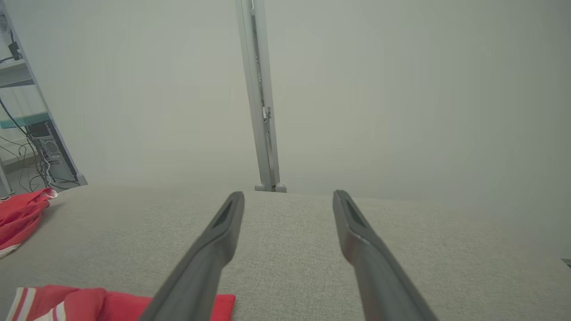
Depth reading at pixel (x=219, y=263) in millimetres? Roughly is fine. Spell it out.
Seventy-eight millimetres.
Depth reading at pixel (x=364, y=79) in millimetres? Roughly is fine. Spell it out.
Five hundred eighty millimetres.
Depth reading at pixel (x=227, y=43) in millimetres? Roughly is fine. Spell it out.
Six hundred thirty-five millimetres.
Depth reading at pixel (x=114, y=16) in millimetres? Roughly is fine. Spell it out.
Six hundred eighty-three millimetres.
